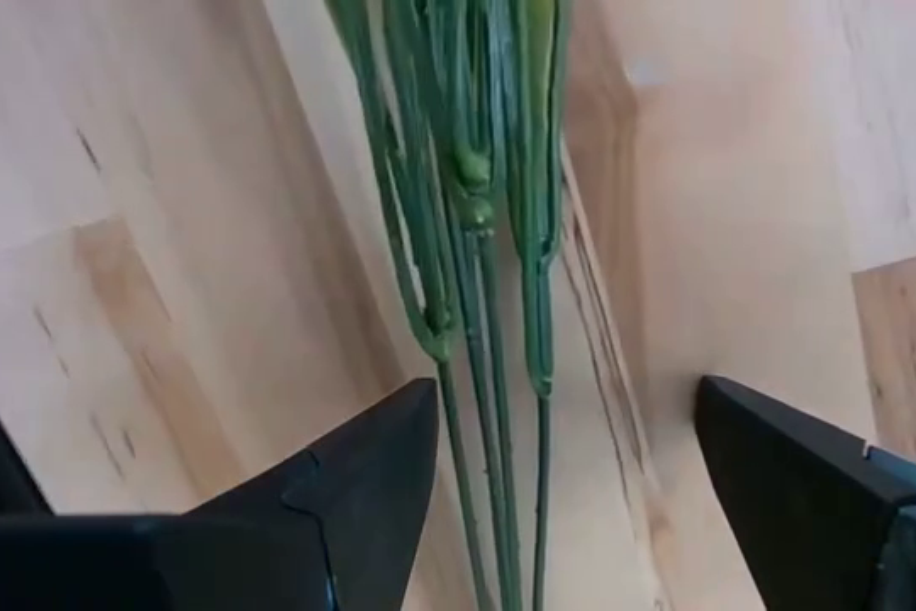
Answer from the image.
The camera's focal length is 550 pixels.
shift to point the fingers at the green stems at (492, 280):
0.6 in left; 1.0 in up
